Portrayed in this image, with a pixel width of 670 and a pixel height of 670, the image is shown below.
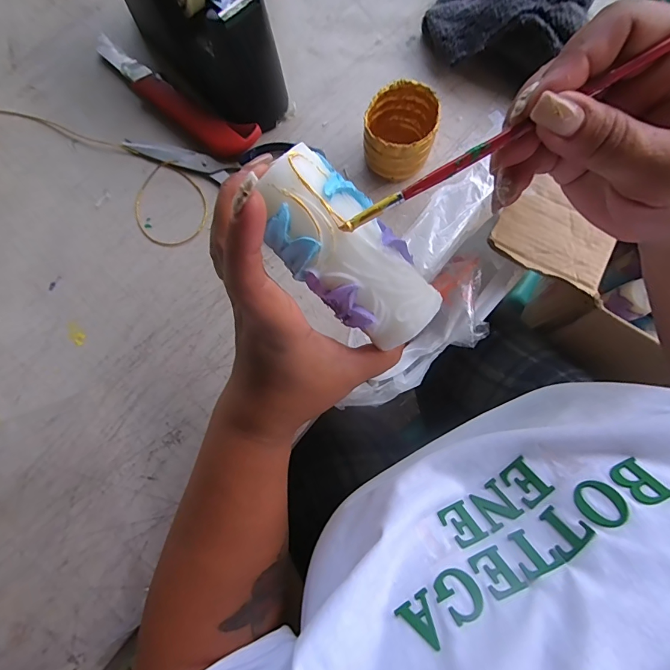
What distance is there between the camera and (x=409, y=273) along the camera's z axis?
21.0 cm

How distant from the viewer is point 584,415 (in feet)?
0.736

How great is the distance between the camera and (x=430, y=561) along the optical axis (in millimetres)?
195

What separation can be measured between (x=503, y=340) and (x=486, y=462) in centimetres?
29.5

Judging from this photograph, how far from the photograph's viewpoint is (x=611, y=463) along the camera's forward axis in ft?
0.640

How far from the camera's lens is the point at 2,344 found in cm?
32.4

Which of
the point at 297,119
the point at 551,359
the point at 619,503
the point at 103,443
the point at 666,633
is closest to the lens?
the point at 666,633

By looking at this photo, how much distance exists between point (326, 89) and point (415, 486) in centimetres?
35.1

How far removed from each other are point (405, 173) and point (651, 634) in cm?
31.1

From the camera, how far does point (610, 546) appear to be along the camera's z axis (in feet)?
0.557

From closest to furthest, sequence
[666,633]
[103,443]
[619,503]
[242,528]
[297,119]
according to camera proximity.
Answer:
[666,633], [619,503], [242,528], [103,443], [297,119]

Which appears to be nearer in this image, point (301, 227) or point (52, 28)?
point (301, 227)

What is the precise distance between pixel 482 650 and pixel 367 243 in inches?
7.20

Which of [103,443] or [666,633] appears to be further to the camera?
[103,443]

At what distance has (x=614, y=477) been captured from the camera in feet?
0.621

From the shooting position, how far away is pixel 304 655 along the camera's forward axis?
17.2 cm

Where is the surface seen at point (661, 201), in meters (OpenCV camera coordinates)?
(0.129, -0.053, 0.155)

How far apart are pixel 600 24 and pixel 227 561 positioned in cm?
31.2

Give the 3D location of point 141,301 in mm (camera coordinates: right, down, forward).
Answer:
(-164, -29, 330)

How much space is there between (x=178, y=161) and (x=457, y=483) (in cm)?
34.4

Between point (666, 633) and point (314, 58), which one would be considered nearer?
point (666, 633)

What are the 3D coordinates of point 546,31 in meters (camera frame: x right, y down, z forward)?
(0.173, -0.248, 0.319)

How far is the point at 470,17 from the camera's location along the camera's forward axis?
331 mm
